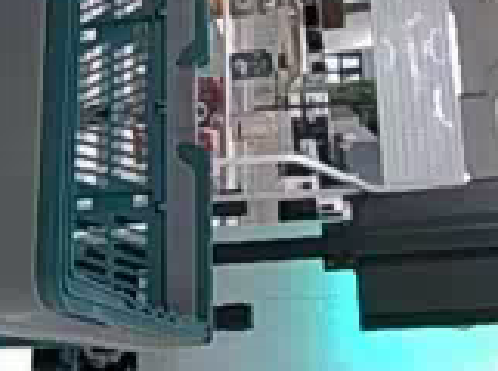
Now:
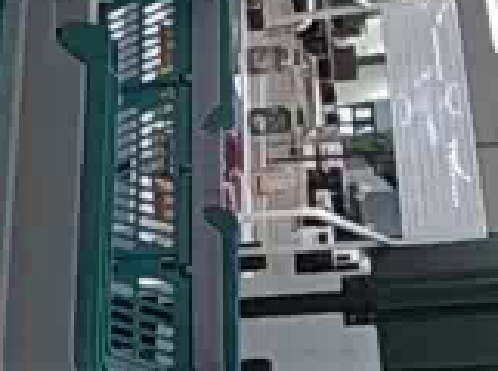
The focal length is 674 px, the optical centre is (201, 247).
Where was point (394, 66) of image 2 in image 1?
[379, 10]
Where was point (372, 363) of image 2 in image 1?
[350, 308]
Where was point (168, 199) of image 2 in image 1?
[144, 139]
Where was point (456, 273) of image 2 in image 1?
[434, 219]
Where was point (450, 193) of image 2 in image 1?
[432, 140]
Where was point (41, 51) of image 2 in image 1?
out of view
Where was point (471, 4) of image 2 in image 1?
out of view
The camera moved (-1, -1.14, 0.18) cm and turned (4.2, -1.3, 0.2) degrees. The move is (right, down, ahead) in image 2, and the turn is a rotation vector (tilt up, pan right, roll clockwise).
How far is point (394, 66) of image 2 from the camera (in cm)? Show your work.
In image 1: (379, 10)
Lens distortion: small
With the camera's turn undone = (379, 10) rotated by (-4.2, 1.3, -0.2) degrees = (390, 62)
Shift in x = 390 − 394 = -4 px, too small to triangulate
Estimated depth ≈ 182.8 cm
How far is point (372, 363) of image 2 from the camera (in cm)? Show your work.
In image 1: (350, 308)
Lens distortion: small
With the camera's turn undone = (350, 308) rotated by (-4.2, 1.3, -0.2) degrees = (368, 358)
Shift in y = 358 − 363 = -5 px, too small to triangulate
Estimated depth ≈ 218.2 cm
